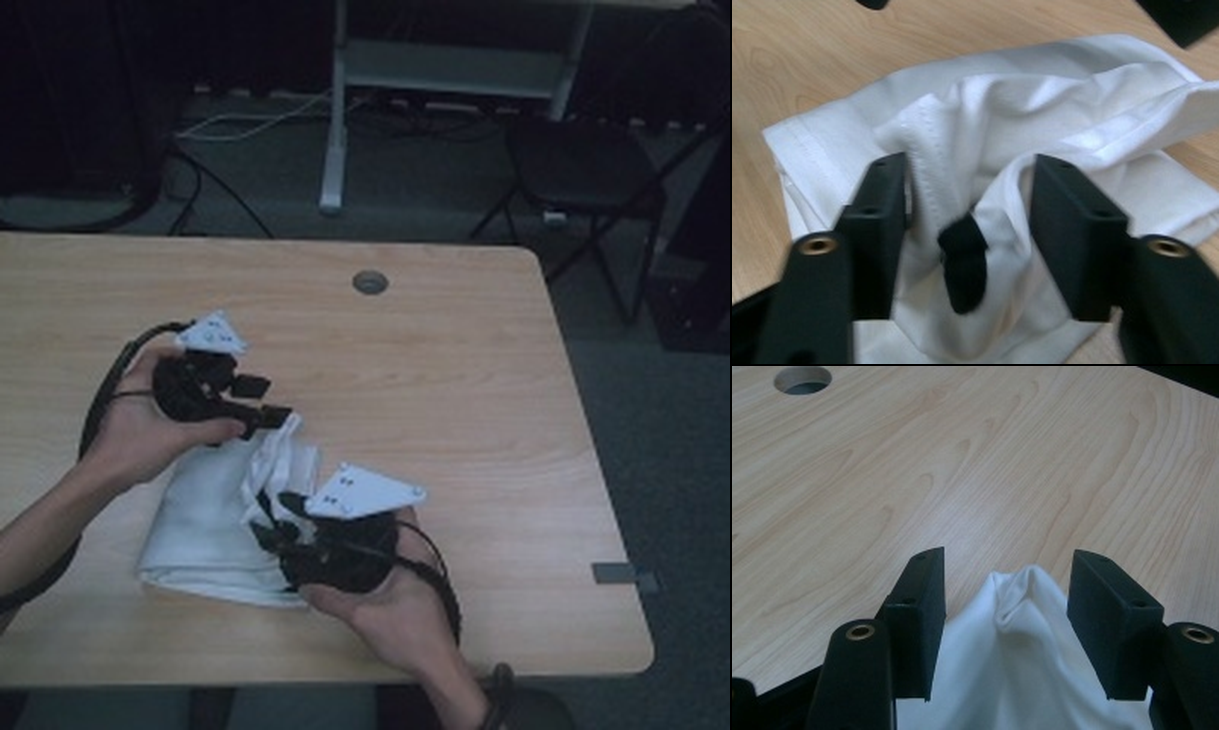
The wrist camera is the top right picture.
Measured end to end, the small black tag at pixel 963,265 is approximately 2.3 centimeters.
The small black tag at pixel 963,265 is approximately 1.1 centimeters in width.
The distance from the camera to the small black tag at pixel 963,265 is 9.4 centimeters.
